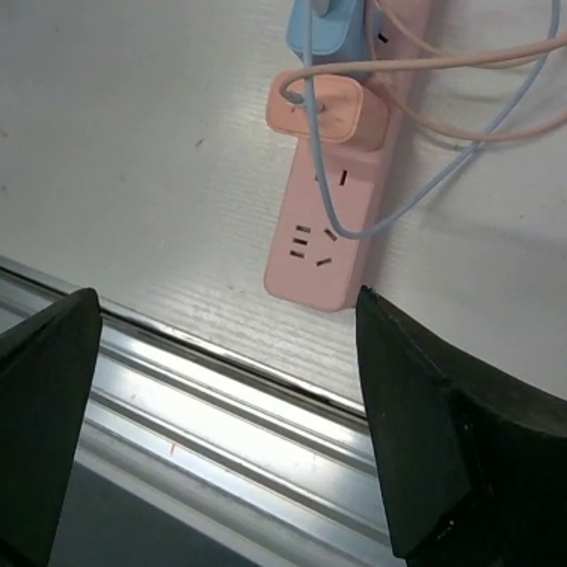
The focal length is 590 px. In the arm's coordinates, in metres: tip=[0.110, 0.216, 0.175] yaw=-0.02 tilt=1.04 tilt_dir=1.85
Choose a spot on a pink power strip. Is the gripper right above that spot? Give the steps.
Pink power strip: at (315, 267)
Where the gripper would land: (389, 299)
Gap right in the picture ≈ -0.029 m
Gap up in the picture ≈ 0.015 m
Picture right, in the arm's axes = (cos(yaw), sin(yaw)) = (cos(-0.02), sin(-0.02)) = (1.000, -0.020)
Picture up, in the arm's axes = (-sin(yaw), cos(yaw)) = (0.020, 1.000)
Move = gap right × picture right + gap up × picture up = -0.029 × (1.000, -0.020) + 0.015 × (0.020, 1.000) = (-0.029, 0.016) m
Goal = tip + move = (0.110, 0.216) + (-0.029, 0.016) = (0.081, 0.232) m
Length of the move = √((-0.029)² + 0.016²) = 0.033 m
Lined up (within 0.02 m)? 0.033 ≥ 0.02, so no
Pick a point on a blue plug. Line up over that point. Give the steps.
Blue plug: at (340, 29)
Where the gripper would land: (389, 299)
Gap right in the picture ≈ -0.001 m
Gap up in the picture ≈ 0.113 m
Picture right, in the arm's axes = (cos(yaw), sin(yaw)) = (cos(-0.02), sin(-0.02)) = (1.000, -0.020)
Picture up, in the arm's axes = (-sin(yaw), cos(yaw)) = (0.020, 1.000)
Move = gap right × picture right + gap up × picture up = -0.001 × (1.000, -0.020) + 0.113 × (0.020, 1.000) = (0.001, 0.113) m
Goal = tip + move = (0.110, 0.216) + (0.001, 0.113) = (0.111, 0.329) m
Length of the move = √(0.001² + 0.113²) = 0.113 m
Lined up to begin with (within 0.02 m)? 0.113 ≥ 0.02, so no
